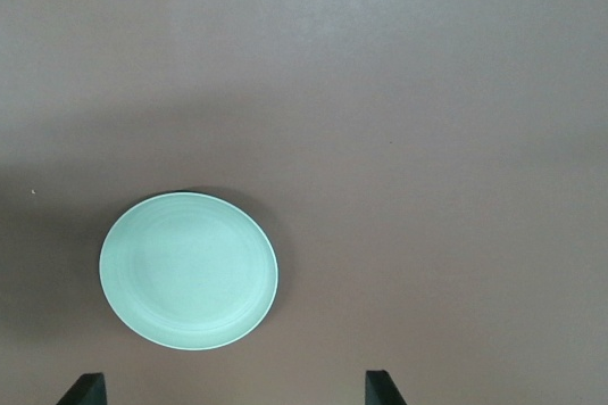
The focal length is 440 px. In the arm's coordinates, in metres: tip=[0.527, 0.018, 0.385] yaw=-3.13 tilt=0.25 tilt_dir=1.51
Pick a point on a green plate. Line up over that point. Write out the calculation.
Green plate: at (188, 267)
Going straight down, the gripper lands at: (258, 154)
Gap right in the picture ~ -0.093 m
Gap up in the picture ~ -0.146 m
Picture right, in the arm's axes = (cos(yaw), sin(yaw)) = (cos(-3.13), sin(-3.13)) = (-1.000, -0.012)
Picture up, in the arm's axes = (-sin(yaw), cos(yaw)) = (0.012, -1.000)
Move = gap right * picture right + gap up * picture up = -0.093 * (-1.000, -0.012) + (-0.146) * (0.012, -1.000) = (0.091, 0.147) m
New position = tip + move = (0.527, 0.018) + (0.091, 0.147) = (0.618, 0.165) m
Length of the move = sqrt(0.091**2 + 0.147**2) = 0.173 m
Lined up already (within 0.02 m)? 0.173 >= 0.02, so no
